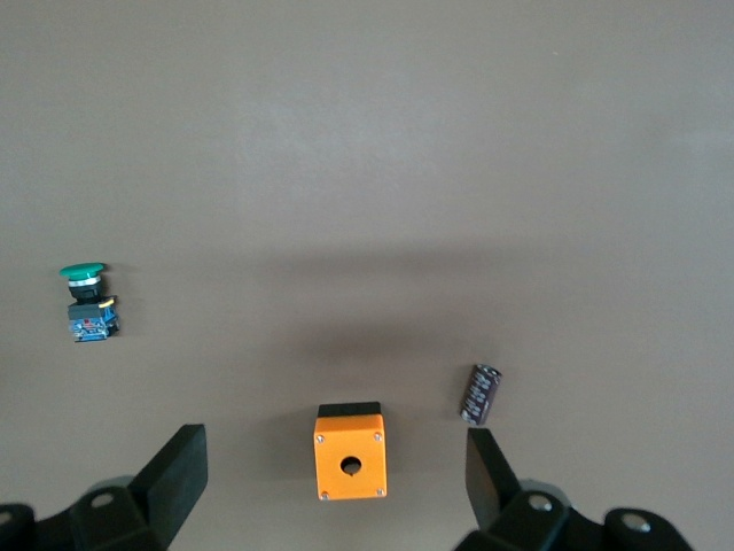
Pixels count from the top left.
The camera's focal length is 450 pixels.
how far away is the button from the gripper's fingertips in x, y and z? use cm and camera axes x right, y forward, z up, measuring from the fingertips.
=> -28.1, 28.9, 3.3
